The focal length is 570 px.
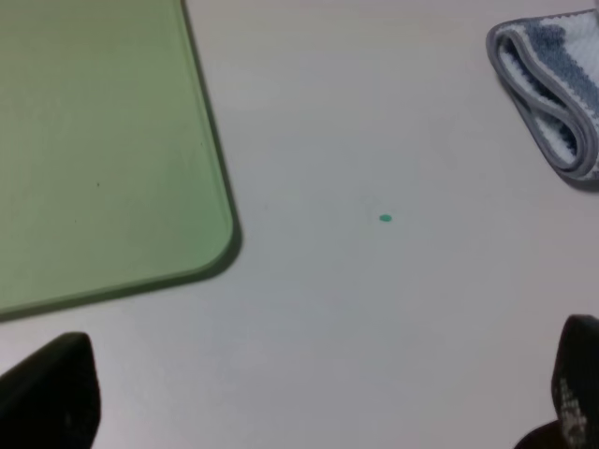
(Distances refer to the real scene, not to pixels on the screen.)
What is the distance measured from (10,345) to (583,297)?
363 mm

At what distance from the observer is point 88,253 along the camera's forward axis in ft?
1.210

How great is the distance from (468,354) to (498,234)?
0.309 ft

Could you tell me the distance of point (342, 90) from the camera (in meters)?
0.462

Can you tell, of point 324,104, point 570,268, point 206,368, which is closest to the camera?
point 206,368

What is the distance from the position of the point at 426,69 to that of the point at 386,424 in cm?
29.4

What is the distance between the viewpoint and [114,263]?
366 mm

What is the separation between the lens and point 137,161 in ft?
1.340

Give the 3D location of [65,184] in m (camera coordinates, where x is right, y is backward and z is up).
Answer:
(-0.165, -0.394, 0.030)

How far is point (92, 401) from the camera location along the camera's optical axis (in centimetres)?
12.0

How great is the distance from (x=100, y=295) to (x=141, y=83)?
17.9 cm

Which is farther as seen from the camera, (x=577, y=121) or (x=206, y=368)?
(x=577, y=121)

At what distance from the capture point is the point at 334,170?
0.421 meters

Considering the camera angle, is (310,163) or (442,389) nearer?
(442,389)

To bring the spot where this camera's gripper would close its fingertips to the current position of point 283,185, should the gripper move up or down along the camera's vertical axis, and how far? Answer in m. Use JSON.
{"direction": "up", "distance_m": 0.061}

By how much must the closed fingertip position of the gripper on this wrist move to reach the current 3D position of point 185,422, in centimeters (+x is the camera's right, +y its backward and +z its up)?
(-7.1, -20.0, -8.0)

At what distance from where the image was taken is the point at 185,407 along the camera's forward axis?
1.076ft

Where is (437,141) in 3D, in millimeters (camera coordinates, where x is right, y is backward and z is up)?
(103, -442, 67)

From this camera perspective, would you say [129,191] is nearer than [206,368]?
No

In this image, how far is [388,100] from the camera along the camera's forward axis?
1.508 feet

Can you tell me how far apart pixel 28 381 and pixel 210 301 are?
0.264 metres

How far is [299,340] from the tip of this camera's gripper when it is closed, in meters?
0.232

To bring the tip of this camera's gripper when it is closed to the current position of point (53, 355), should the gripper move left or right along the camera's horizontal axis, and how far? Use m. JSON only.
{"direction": "left", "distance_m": 0.050}

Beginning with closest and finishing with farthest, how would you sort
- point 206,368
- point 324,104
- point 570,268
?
1. point 206,368
2. point 570,268
3. point 324,104

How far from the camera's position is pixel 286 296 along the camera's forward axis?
366 mm

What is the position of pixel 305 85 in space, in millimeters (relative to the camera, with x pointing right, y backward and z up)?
(1, -462, 116)
